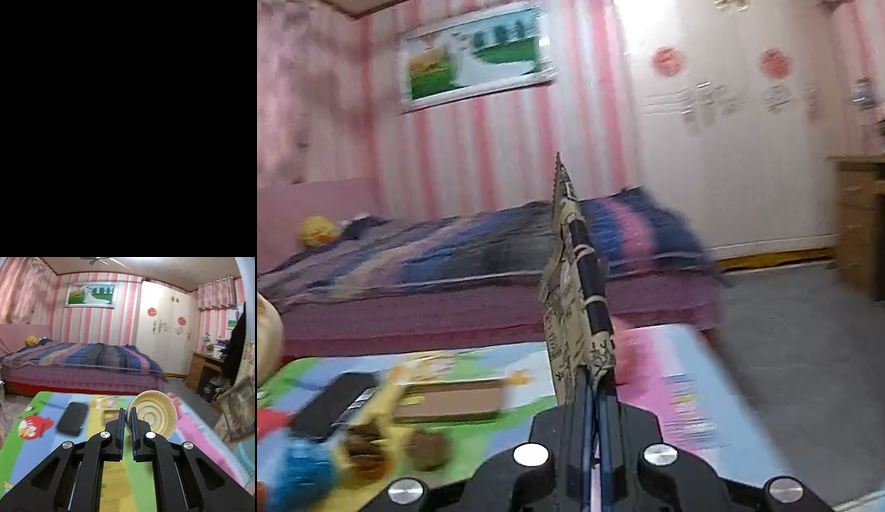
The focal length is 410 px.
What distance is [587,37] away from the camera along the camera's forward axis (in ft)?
9.703

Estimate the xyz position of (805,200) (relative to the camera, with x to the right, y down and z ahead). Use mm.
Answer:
(1628, -400, 2468)

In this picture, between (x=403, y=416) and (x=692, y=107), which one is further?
(x=692, y=107)

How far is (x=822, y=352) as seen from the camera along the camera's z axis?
4.383 ft

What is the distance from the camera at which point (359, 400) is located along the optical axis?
0.461 meters

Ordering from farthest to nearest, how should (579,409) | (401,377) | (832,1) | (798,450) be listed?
(832,1) > (798,450) > (401,377) > (579,409)

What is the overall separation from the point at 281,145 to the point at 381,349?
1.877 metres

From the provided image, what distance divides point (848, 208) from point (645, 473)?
91.43 inches

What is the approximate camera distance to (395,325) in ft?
4.232

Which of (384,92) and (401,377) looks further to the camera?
(384,92)

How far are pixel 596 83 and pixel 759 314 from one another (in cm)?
218.2

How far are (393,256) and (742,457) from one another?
5.066 ft

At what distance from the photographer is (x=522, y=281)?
1224 millimetres

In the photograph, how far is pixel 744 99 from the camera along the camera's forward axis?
2.393 meters

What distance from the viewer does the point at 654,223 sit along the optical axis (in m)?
1.380

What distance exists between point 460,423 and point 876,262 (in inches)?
81.06

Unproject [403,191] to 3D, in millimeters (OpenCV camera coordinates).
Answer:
(-1462, -559, 3306)

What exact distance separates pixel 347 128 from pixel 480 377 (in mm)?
3405

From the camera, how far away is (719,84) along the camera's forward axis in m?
2.394

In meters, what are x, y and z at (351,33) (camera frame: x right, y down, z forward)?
(-2.082, -2.091, 2.973)

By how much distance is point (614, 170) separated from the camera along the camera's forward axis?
316.1cm

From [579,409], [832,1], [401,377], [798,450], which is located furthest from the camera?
[832,1]

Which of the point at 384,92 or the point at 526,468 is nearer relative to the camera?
the point at 526,468
